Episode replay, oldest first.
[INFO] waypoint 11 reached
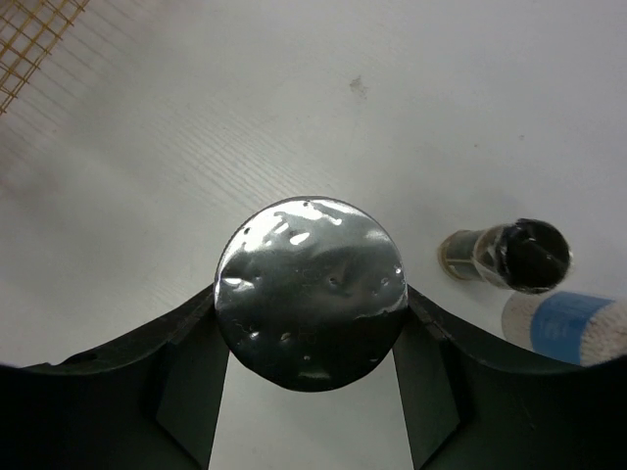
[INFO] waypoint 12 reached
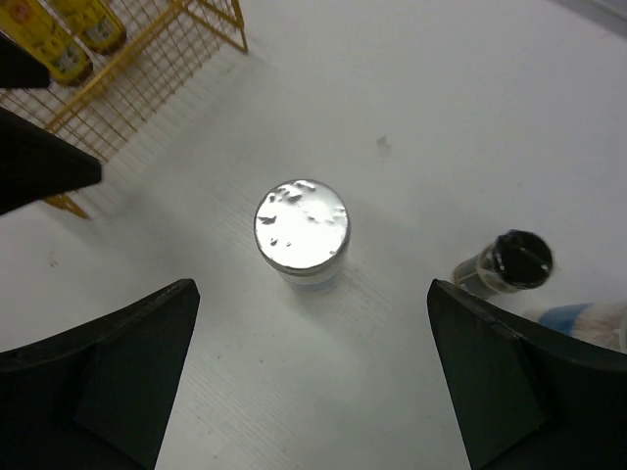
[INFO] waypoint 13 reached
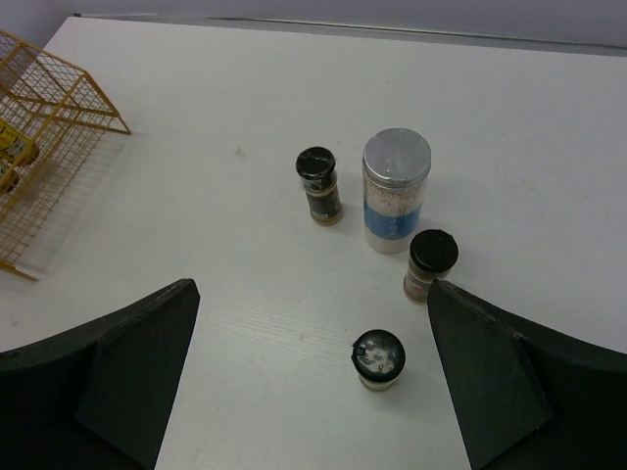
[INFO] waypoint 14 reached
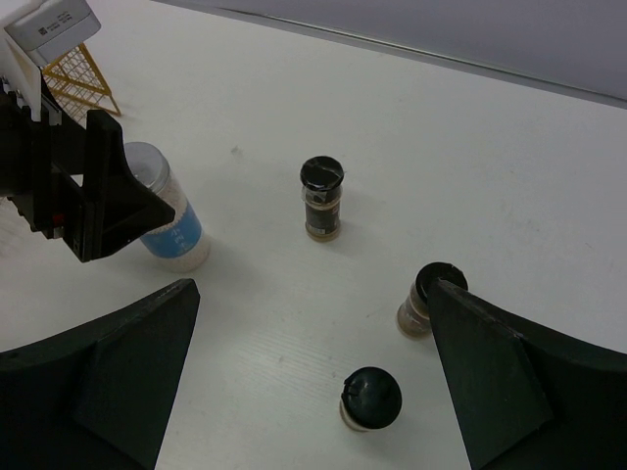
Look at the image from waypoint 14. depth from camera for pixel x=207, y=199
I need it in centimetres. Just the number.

47.0

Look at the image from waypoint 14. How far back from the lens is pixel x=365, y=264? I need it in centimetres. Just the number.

42.3

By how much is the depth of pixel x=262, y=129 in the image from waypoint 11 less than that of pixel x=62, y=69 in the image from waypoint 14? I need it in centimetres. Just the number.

24.9

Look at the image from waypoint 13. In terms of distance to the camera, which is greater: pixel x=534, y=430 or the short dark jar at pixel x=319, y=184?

short dark jar at pixel x=319, y=184

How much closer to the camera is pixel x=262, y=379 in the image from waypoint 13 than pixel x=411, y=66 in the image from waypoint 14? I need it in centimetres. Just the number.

17.7

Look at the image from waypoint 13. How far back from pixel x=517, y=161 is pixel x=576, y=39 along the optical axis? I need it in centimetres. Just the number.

9.2

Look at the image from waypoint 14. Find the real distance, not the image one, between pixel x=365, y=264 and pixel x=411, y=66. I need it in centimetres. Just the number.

33.9

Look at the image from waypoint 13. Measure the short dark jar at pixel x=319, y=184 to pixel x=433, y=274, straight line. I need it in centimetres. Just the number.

14.3

